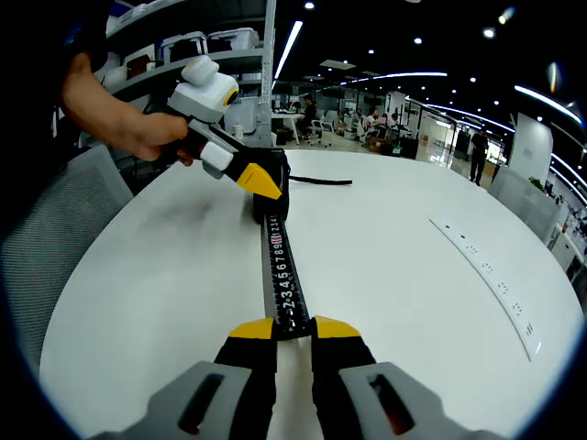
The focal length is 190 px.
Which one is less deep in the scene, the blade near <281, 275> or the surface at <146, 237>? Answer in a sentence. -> When the blade near <281, 275> and the surface at <146, 237> are compared by distance to the camera, the closer is the blade near <281, 275>.
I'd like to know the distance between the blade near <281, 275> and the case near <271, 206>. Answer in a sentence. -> A straight line from the blade near <281, 275> to the case near <271, 206> would be 0.104 m long.
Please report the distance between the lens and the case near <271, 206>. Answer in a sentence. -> From the lens, the case near <271, 206> is about 0.231 m away.
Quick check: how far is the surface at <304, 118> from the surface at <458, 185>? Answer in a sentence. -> The distance separating the surface at <304, 118> and the surface at <458, 185> is roughly 4.543 m.
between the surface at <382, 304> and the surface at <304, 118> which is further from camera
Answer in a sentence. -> Between the surface at <382, 304> and the surface at <304, 118>, the one lying at greater depth is the surface at <304, 118>.
